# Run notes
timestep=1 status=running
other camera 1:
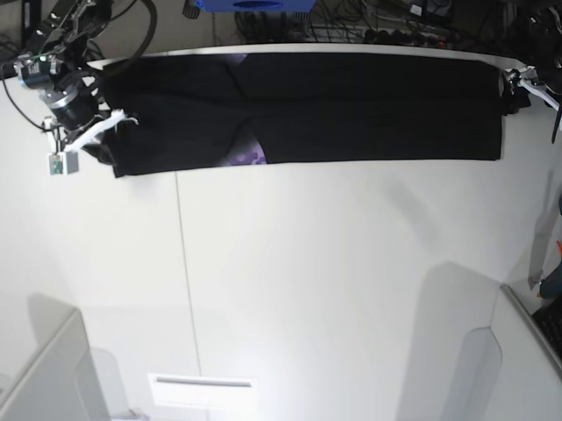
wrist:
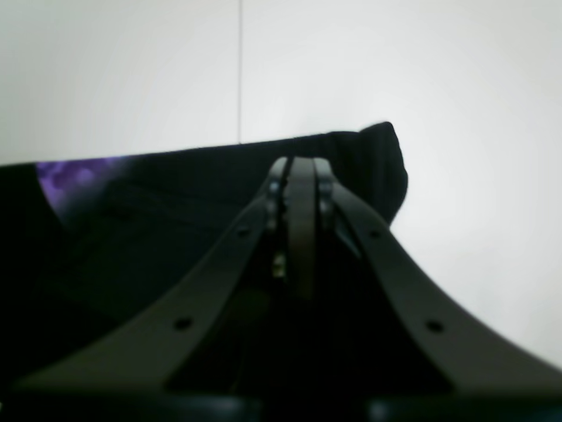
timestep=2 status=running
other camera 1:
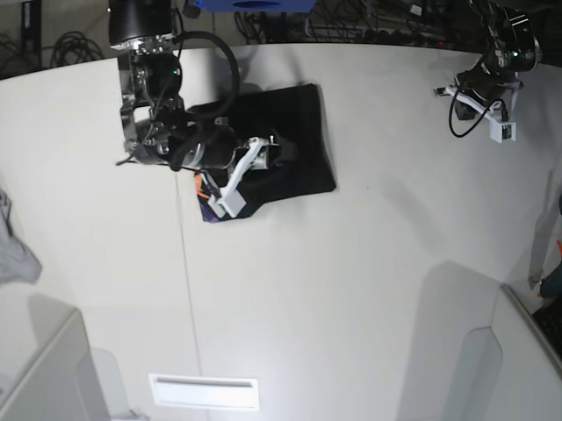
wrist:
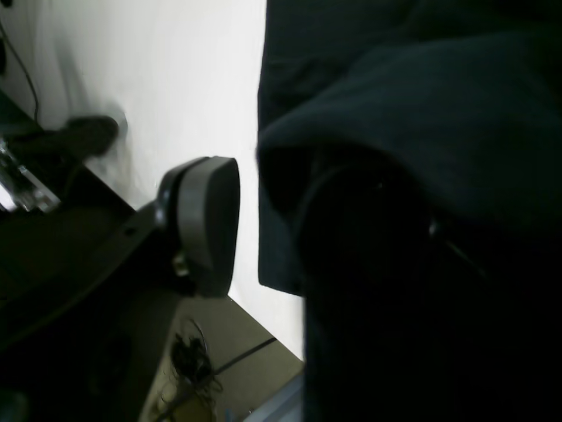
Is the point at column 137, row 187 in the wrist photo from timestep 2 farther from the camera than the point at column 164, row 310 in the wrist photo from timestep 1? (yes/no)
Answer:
yes
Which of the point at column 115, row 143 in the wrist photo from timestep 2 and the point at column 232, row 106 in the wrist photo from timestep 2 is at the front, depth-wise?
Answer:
the point at column 232, row 106 in the wrist photo from timestep 2
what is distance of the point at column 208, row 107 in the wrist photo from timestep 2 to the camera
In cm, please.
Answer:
approx. 26.8 centimetres
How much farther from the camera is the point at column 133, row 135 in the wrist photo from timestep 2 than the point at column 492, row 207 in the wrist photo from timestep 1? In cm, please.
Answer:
19.0 centimetres
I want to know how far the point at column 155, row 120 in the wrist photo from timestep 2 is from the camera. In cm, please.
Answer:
approx. 33.8 centimetres
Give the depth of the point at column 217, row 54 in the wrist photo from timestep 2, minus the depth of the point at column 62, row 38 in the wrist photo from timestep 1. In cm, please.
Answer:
-4.2 centimetres
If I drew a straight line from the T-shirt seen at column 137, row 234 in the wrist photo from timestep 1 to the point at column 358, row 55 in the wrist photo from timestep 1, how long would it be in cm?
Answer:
approx. 20.5 centimetres
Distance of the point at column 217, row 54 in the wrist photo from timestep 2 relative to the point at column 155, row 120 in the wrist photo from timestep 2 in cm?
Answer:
approx. 12.4 centimetres
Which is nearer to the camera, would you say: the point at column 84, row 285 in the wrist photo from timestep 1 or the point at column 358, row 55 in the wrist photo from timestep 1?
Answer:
the point at column 358, row 55 in the wrist photo from timestep 1
